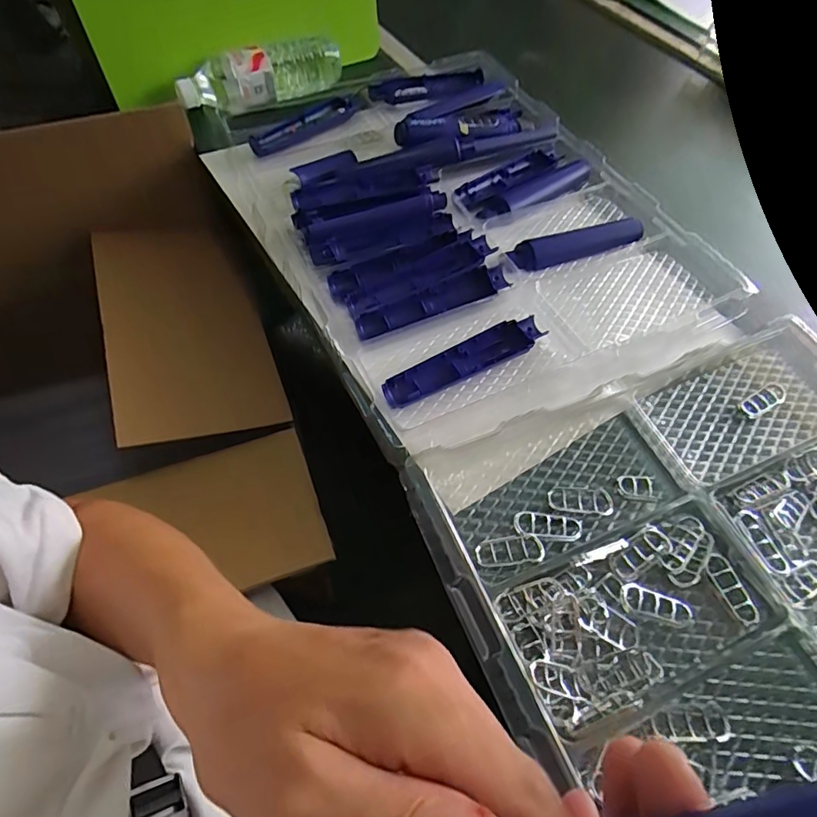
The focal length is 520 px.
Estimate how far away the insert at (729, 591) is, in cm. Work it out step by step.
Opposite edges: (710, 555), (754, 625)
Physical size ≈ 6.3 cm
Size in pixels = √((754 − 710)² + (625 − 555)²) = 83 px
Distance = focal length × physical size / size in pixels = 520 × 6.3 / 83 = 39.5 cm
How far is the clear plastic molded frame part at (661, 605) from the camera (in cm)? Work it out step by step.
Opposite edges: (619, 593), (693, 621)
Physical size ≈ 5.9 cm
Size in pixels = √((693 − 619)² + (621 − 593)²) = 79 px
Distance = focal length × physical size / size in pixels = 520 × 5.9 / 79 = 38.8 cm
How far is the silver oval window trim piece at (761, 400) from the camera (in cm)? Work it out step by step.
Opposite edges: (741, 414), (784, 388)
Physical size ≈ 4.8 cm
Size in pixels = √((784 − 741)² + (414 − 388)²) = 50 px
Distance = focal length × physical size / size in pixels = 520 × 4.8 / 50 = 49.9 cm
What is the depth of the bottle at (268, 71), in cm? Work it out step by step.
Opposite edges: (177, 93), (341, 61)
Physical size ≈ 23.8 cm
Size in pixels = √((341 − 177)² + (93 − 61)²) = 167 px
Distance = focal length × physical size / size in pixels = 520 × 23.8 / 167 = 74.1 cm
